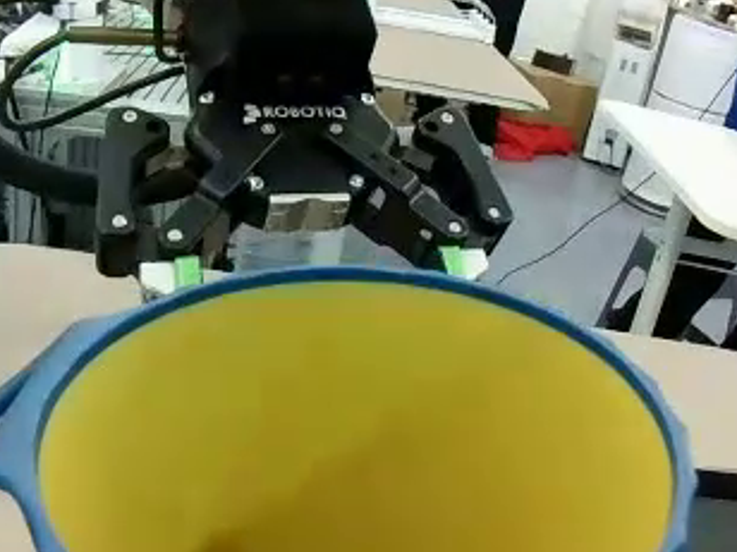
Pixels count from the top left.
Give me the depth of the surface at <345, 1>. Use cm.

30.3 centimetres

Give me the depth of the surface at <551, 197>. Use cm.

353.3 centimetres

Give me the depth of the surface at <632, 154>. Use cm.

413.9 centimetres

Give me the depth of the surface at <39, 345>. Use cm.

48.7 centimetres

Give me the depth of the surface at <393, 471>. Use cm.

13.0 centimetres

